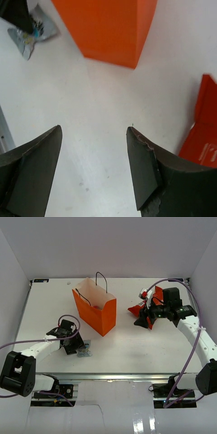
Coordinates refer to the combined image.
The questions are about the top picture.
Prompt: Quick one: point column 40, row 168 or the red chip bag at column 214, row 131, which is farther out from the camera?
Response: red chip bag at column 214, row 131

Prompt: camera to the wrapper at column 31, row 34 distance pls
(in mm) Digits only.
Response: 378

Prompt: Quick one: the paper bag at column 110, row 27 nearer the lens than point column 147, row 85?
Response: Yes.

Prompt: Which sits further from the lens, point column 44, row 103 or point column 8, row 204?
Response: point column 44, row 103

